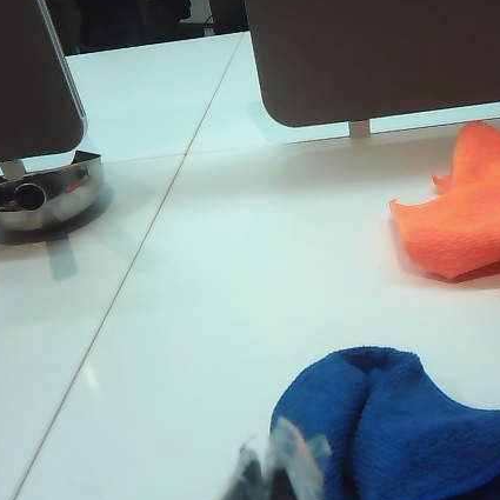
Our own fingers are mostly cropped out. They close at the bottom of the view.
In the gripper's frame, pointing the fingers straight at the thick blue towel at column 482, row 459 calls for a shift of 0.068m to the right and 0.073m down.
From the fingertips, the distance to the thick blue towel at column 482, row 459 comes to 0.123m.
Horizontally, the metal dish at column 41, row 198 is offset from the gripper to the left.
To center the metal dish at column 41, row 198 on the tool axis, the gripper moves 0.228m to the left and 0.088m down.
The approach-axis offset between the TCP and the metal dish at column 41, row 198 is 0.363m.
